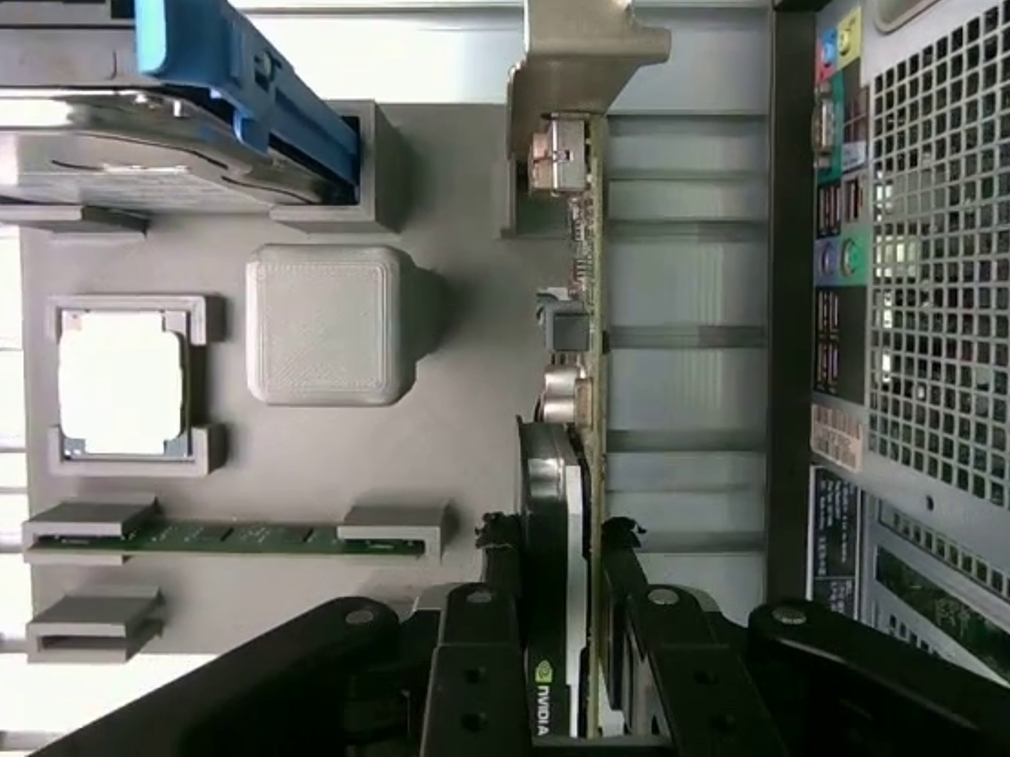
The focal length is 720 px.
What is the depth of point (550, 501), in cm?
13.7
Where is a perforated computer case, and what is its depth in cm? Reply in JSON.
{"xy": [992, 248], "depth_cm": 15.8}
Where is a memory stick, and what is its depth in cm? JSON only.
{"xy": [235, 535], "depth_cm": 25.7}
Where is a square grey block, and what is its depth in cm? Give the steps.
Location: (330, 324)
Edges: (330, 244), (330, 406)
Size in the image = 406 - 244 = 162 px
Physical size ≈ 2.9 cm
Distance = focal length × physical size / size in the image = 720 × 2.9 / 162 = 12.9 cm
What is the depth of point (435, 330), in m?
0.266
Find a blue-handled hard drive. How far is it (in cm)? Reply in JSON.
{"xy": [212, 64], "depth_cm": 11.5}
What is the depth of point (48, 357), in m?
0.265
